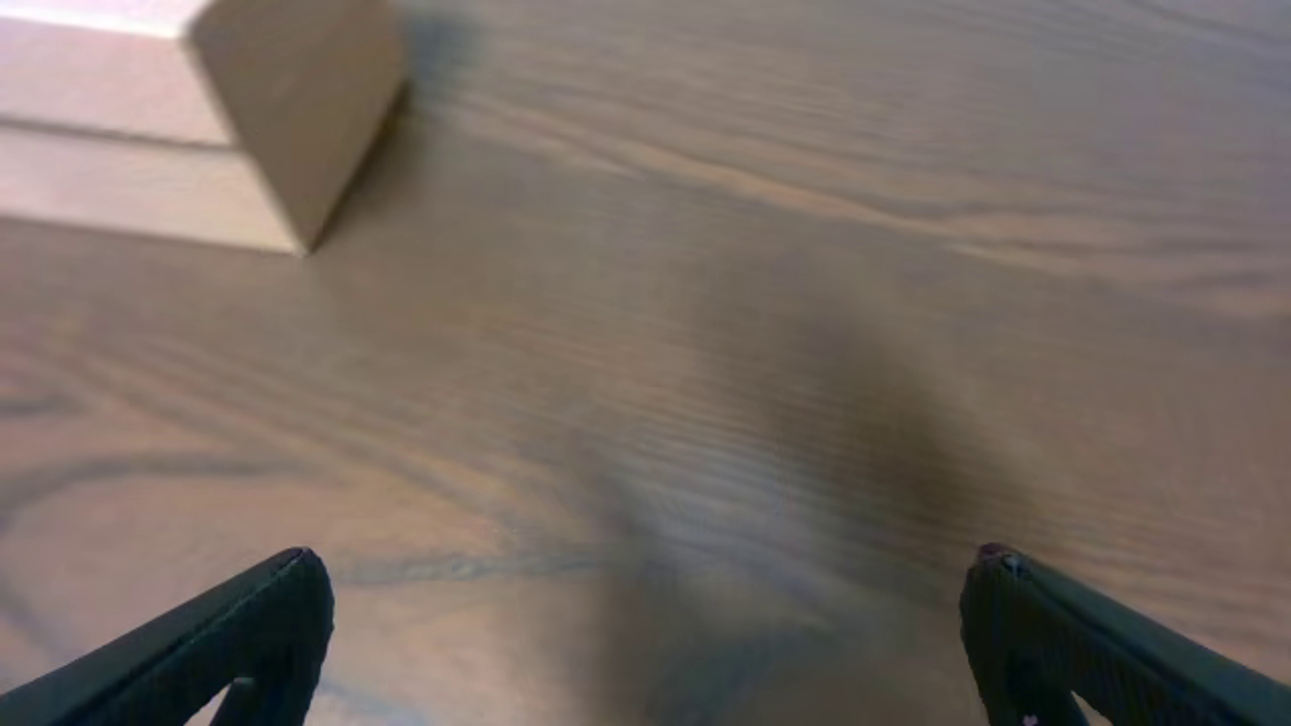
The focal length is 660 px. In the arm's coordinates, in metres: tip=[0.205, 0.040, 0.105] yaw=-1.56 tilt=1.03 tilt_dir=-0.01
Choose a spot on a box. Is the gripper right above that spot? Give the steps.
Box: pixel (194, 107)
Spot straight below the gripper: (626, 704)
Gap right in the image ≈ -0.146 m
Gap up in the image ≈ 0.164 m
Image right, in the arm's axes = (cos(yaw), sin(yaw)) = (cos(-1.56), sin(-1.56)) = (0.011, -1.000)
Image up, in the arm's axes = (-sin(yaw), cos(yaw)) = (1.000, 0.011)
Move = gap right · image right + gap up · image up = -0.146 · (0.011, -1.000) + 0.164 · (1.000, 0.011) = (0.162, 0.148) m
Goal = tip + move = (0.205, 0.040) + (0.162, 0.148) = (0.367, 0.188) m
Distance to move = √(0.162² + 0.148²) = 0.219 m
Lined up (within 0.02 m)? 0.219 ≥ 0.02, so no
